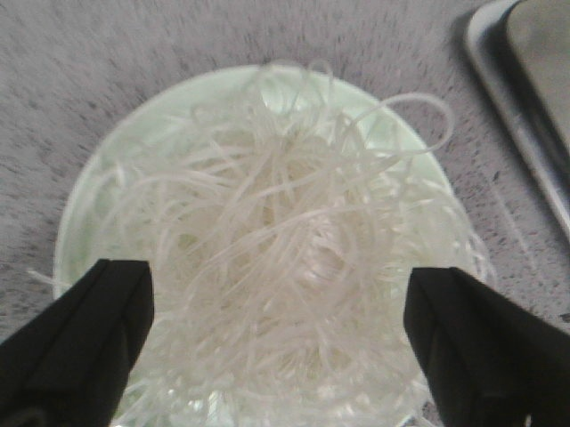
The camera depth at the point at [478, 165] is 0.234 m.
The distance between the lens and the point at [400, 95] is 0.229 m.
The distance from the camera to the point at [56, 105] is 0.207 m.
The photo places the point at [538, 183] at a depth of 0.238 m.
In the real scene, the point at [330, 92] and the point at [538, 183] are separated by 0.126 m, point to point.
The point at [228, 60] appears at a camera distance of 0.219 m.
